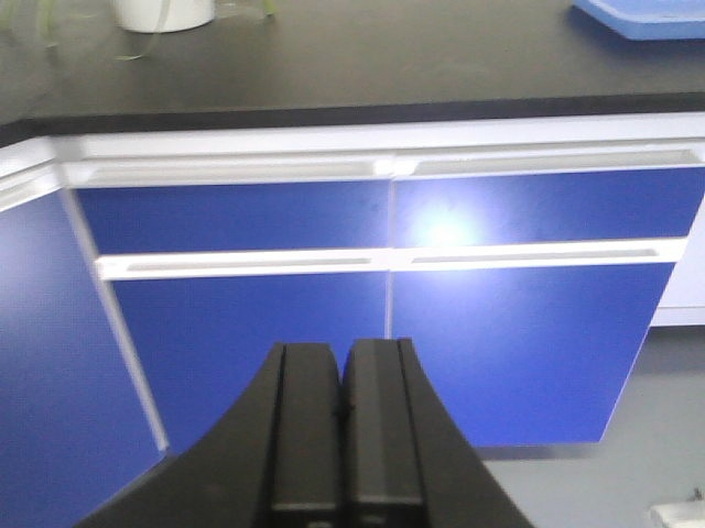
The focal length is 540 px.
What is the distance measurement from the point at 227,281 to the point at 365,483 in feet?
2.230

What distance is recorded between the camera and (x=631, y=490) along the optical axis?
1.031m

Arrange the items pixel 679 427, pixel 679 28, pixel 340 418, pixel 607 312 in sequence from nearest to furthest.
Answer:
pixel 340 418 → pixel 679 28 → pixel 607 312 → pixel 679 427

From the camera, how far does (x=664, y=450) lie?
1093 mm

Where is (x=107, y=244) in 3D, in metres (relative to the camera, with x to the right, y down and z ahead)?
(-0.300, 0.005, 0.703)

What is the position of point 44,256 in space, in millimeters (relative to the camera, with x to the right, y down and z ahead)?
(-353, 20, 654)

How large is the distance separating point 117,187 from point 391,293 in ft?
1.244

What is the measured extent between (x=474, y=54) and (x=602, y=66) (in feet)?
0.481

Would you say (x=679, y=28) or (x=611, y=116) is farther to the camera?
(x=679, y=28)

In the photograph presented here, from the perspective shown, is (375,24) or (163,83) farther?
(375,24)

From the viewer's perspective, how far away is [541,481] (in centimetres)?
105.4

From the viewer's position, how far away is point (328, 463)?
0.273 feet

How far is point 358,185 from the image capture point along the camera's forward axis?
0.649m

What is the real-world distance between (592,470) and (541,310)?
488 mm

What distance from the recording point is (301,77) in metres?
0.636

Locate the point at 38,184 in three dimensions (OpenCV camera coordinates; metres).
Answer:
(-0.340, -0.064, 0.616)

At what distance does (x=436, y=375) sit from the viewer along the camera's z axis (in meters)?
0.876

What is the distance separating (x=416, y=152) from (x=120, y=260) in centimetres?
41.0

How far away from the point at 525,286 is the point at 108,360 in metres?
0.604

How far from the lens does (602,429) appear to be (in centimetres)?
98.4

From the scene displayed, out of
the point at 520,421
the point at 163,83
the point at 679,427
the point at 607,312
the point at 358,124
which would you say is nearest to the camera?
the point at 358,124

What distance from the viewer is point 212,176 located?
640 millimetres
